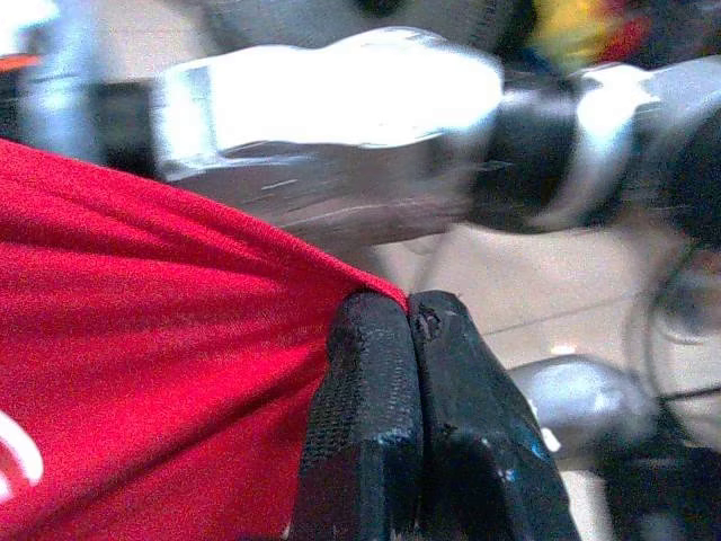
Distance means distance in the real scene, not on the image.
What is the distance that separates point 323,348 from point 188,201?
44 mm

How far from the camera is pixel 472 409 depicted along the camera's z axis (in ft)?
0.200

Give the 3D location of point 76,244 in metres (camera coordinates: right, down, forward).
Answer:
(-0.058, -0.006, 0.092)

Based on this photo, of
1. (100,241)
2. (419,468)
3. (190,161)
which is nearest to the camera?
(419,468)

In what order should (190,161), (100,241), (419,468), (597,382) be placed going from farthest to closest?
(597,382) → (190,161) → (100,241) → (419,468)

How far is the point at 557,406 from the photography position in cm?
35.6

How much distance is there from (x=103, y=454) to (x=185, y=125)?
9.9cm

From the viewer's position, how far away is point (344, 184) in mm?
154

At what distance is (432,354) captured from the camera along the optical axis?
70mm

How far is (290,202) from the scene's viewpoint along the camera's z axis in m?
0.156

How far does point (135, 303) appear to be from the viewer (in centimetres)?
9.7

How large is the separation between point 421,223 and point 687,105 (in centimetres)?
10.1

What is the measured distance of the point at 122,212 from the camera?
0.091 metres

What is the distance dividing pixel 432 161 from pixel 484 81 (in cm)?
3.7

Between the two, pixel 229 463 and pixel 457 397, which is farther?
pixel 229 463

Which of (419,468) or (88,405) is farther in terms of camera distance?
(88,405)

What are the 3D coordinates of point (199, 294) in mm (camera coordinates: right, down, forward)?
(-35, 5, 98)

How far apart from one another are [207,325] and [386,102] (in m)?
0.096

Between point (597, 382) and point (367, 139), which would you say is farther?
point (597, 382)

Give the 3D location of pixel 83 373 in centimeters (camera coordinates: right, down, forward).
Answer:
(-6.2, 2.2, 10.0)

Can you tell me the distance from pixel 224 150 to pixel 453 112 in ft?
0.252

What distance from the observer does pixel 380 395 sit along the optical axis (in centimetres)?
6.3

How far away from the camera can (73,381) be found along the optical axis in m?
0.100
